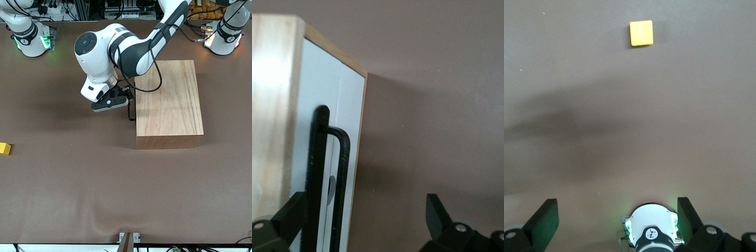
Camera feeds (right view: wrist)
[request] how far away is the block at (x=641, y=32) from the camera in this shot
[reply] around 18.2 in
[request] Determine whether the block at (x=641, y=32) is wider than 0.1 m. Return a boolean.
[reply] false
